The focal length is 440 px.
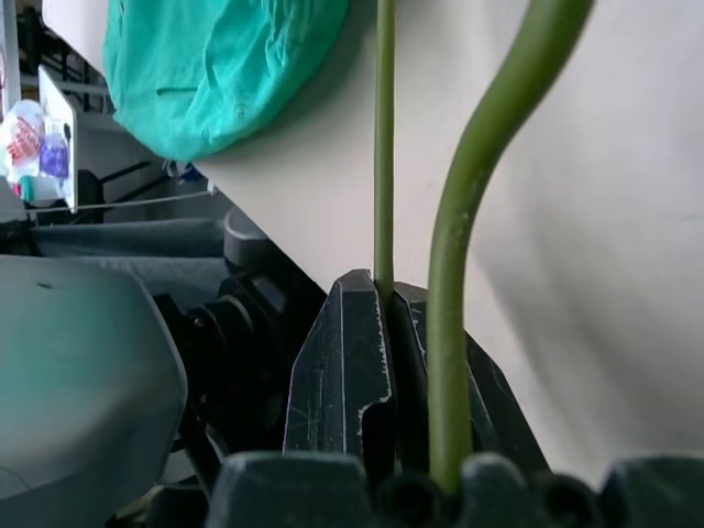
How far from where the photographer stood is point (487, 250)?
0.418 ft

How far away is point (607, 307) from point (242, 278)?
0.299 meters

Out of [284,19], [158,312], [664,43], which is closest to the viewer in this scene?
[664,43]

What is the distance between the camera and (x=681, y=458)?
47mm

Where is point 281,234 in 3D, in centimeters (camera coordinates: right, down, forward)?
(-3.3, -1.3, 20.6)

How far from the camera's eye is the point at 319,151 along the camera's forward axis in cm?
17.5

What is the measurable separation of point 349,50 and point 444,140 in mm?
54

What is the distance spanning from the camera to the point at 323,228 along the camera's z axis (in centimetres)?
18.1

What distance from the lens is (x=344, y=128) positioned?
0.162 meters

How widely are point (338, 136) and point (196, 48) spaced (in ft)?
0.431

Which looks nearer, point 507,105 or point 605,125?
point 507,105

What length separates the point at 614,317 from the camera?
10.5cm

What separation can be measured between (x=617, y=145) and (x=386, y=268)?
0.061 m

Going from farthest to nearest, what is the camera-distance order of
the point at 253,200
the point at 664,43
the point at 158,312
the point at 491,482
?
the point at 158,312 → the point at 253,200 → the point at 664,43 → the point at 491,482

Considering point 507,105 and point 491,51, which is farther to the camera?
point 491,51

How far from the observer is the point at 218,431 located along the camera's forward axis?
32.0 cm

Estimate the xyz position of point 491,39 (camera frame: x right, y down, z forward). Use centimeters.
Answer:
(3.9, -6.1, 11.8)

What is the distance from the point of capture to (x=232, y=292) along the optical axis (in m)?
0.354

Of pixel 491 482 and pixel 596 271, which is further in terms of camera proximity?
pixel 596 271

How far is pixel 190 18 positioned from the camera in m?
0.243

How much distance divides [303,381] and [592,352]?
0.081 m

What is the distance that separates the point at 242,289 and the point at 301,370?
0.293 meters

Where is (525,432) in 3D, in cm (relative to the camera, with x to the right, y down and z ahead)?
(2.4, 2.4, 5.9)
